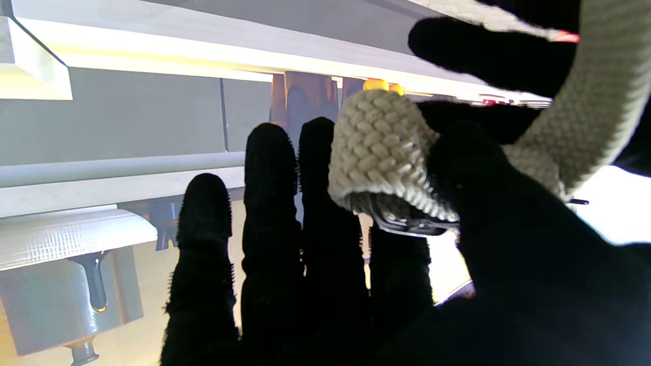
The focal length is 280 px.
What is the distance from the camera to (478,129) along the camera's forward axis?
8.1 centimetres

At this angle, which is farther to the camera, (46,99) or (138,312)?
(138,312)

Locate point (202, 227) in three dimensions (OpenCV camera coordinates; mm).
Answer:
(-46, 17, 104)

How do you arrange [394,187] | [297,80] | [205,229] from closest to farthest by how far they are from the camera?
[394,187], [205,229], [297,80]

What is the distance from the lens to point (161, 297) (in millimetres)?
320

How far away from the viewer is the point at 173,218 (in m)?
0.316

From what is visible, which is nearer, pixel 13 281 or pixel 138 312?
pixel 13 281

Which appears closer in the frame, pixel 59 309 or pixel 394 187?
pixel 394 187

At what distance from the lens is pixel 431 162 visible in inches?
3.24

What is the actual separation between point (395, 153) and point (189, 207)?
0.078m

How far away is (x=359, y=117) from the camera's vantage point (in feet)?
0.268

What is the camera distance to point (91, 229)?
0.275 metres

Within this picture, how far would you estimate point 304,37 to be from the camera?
0.378 meters

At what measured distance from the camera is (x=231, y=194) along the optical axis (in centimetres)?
34.8

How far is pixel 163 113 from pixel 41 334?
0.809 feet

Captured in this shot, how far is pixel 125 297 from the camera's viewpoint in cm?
30.0

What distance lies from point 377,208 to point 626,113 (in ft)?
0.256

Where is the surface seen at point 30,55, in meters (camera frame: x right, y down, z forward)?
(-0.257, -0.111, 0.236)

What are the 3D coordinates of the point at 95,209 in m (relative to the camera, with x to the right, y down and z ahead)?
(-0.229, 0.027, 0.275)

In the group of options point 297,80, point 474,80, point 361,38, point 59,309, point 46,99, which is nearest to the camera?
point 46,99

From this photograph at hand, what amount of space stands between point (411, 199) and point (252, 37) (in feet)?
1.102

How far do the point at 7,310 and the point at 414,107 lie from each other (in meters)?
0.384
